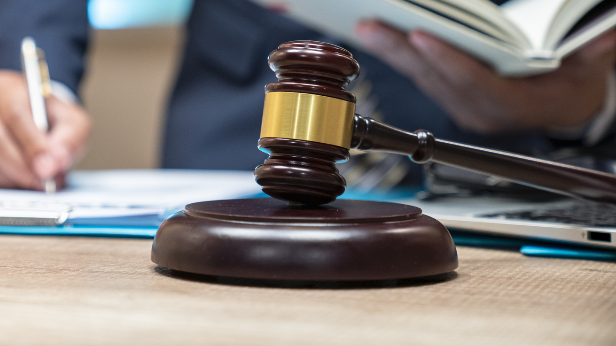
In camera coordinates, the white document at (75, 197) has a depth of 77.6 cm.
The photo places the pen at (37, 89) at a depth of 87.5 cm.
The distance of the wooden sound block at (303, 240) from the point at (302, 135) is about 4.9 cm.
